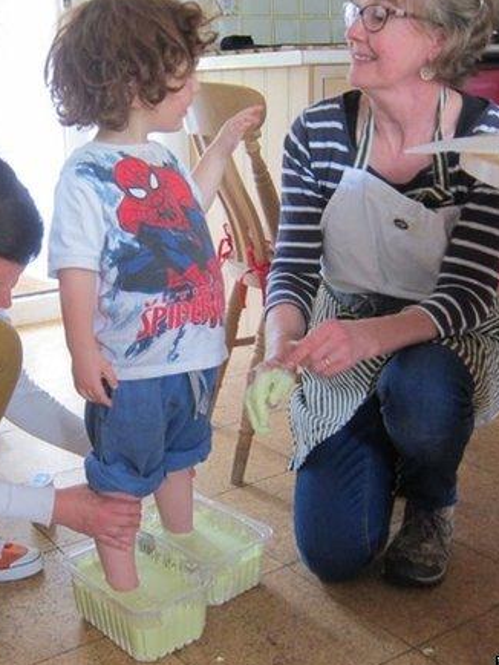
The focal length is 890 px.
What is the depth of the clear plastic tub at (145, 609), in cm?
128.1
